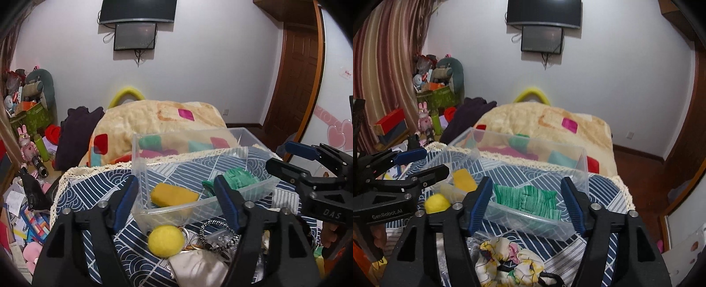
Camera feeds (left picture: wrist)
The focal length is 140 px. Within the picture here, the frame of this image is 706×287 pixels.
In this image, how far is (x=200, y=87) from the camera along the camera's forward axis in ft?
4.893

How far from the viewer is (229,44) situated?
1228 mm

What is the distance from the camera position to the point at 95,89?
1.168 metres

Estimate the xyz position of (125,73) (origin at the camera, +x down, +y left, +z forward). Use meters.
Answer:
(-0.705, 0.522, 1.174)

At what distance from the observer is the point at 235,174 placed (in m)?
0.227

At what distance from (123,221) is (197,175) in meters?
0.217

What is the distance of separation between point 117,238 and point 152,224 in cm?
7.0

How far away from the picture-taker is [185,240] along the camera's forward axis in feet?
0.520

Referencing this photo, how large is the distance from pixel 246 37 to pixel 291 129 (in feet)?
4.684

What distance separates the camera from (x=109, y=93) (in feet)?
4.080

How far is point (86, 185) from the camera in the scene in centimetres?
21.9

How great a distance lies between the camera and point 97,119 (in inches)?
23.83

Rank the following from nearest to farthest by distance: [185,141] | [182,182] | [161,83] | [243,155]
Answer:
[182,182] < [185,141] < [243,155] < [161,83]

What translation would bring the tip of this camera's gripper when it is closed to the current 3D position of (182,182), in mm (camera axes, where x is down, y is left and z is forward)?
(41, -11, 120)

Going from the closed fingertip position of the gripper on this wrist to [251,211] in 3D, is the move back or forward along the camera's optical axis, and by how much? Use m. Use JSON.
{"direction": "back", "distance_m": 0.074}

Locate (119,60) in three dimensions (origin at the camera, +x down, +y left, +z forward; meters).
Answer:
(-0.811, 0.566, 1.082)

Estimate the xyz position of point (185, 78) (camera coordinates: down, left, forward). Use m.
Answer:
(-0.716, -0.096, 1.383)

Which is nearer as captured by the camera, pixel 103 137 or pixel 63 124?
pixel 103 137

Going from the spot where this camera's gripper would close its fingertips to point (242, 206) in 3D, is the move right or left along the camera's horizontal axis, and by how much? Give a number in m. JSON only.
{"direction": "right", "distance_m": 0.038}

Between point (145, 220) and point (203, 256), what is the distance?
3.24 inches

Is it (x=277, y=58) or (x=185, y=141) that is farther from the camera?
(x=277, y=58)

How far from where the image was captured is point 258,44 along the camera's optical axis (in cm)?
126.1

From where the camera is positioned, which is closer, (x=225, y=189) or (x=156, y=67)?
(x=225, y=189)

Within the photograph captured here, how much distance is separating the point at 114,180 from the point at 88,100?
54.14 inches

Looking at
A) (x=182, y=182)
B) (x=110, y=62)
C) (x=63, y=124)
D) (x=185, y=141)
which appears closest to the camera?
(x=182, y=182)

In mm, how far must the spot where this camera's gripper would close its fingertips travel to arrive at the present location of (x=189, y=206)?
38

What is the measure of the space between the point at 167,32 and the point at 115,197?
149.1cm
